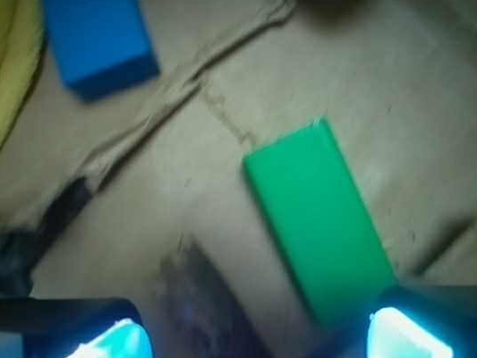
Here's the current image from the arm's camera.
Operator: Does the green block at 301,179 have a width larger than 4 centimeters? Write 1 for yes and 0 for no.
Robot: 0
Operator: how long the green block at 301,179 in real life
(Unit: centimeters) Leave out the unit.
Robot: 6.1
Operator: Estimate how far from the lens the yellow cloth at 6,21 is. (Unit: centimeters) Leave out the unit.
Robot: 8.8
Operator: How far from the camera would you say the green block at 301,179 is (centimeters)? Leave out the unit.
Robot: 9.2
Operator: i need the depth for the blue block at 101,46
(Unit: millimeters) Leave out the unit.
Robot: 86
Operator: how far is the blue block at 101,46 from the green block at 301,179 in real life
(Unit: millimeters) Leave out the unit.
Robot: 74
